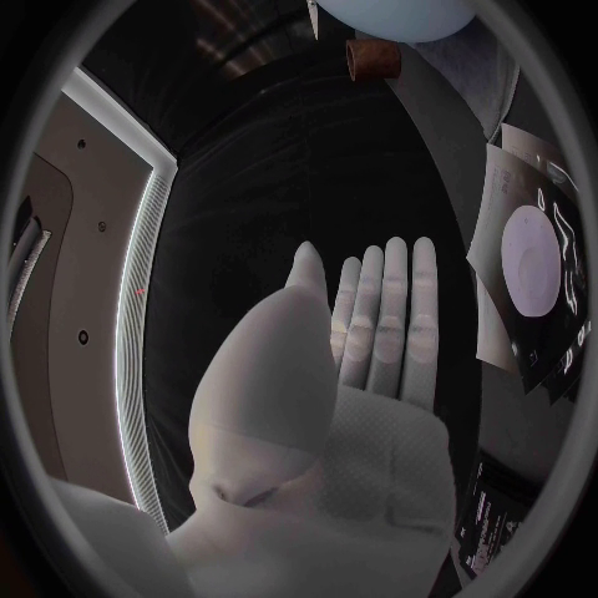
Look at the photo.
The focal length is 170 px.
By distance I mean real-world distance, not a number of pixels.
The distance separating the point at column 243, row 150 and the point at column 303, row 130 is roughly 394 millimeters.
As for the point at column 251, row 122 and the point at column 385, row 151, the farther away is the point at column 251, row 122.
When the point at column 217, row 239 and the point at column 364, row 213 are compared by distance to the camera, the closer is the point at column 364, row 213.
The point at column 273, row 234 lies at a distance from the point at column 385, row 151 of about 590 millimeters.
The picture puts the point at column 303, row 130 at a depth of 742 millimeters.
